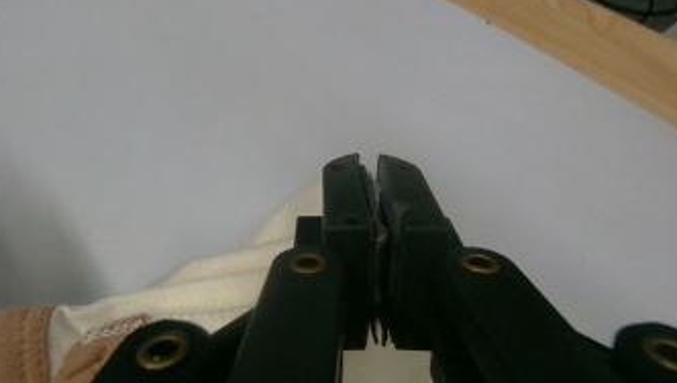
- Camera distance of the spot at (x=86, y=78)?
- The distance between the lens and the spot at (x=86, y=78) is 0.27 metres.
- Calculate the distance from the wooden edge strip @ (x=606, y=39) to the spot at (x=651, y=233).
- The Euclidean distance from the wooden edge strip @ (x=606, y=39) to the spot at (x=651, y=233) measures 0.17 metres.
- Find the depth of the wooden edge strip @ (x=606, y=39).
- The wooden edge strip @ (x=606, y=39) has a depth from the camera of 0.30 metres.
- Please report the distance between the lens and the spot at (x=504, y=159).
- In camera coordinates, the spot at (x=504, y=159) has a depth of 0.22 metres.
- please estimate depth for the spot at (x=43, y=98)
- The spot at (x=43, y=98) is at a depth of 0.26 metres.
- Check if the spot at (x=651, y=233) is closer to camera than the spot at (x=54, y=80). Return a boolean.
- True
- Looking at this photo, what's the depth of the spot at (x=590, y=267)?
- From the viewpoint of this photo, the spot at (x=590, y=267) is 0.19 metres away.
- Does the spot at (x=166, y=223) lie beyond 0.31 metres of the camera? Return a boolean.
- False
